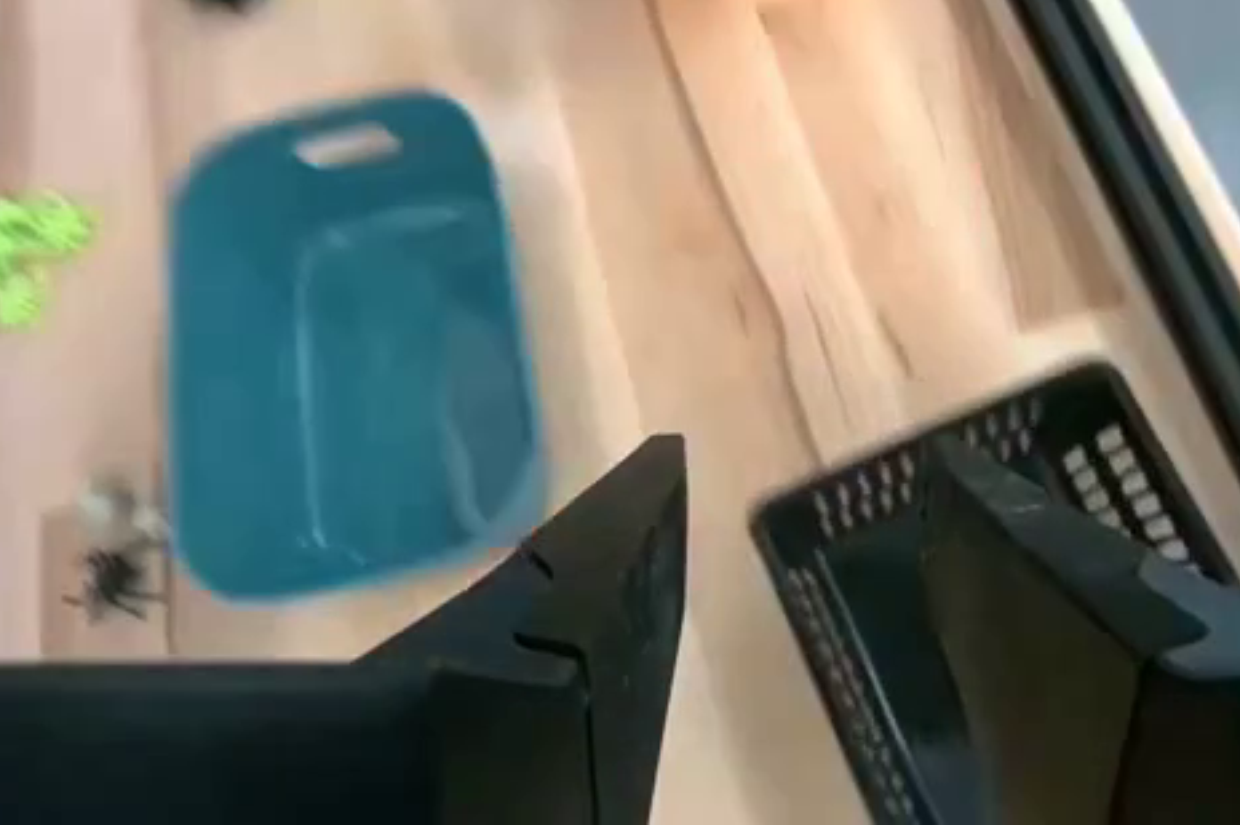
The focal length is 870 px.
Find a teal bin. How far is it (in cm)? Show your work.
Location: (356, 436)
Edges: (297, 117), (374, 578)
Apparent size = sqrt((374 - 297)**2 + (578 - 117)**2) = 467 px
Real size ~ 15.4 cm
Distance from the camera = focal length * real size / apparent size = 870 * 15.4 / 467 = 28.7 cm
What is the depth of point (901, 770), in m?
0.244
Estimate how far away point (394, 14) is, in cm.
36.8
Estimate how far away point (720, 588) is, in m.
0.284
